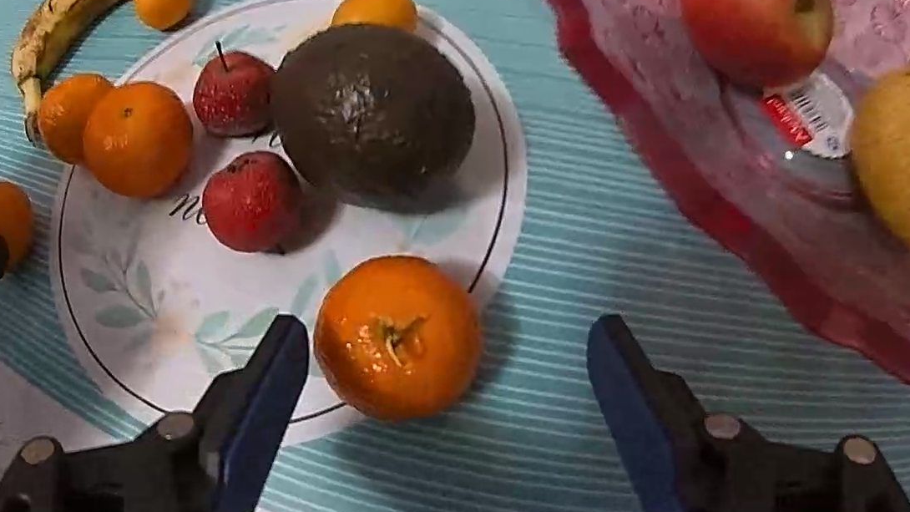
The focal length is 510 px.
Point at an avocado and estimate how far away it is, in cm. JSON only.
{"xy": [373, 113], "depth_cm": 13.5}
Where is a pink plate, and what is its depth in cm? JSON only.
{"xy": [763, 176], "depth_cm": 16.7}
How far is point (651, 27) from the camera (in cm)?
17.7
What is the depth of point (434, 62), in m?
0.14
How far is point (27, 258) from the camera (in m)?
0.17
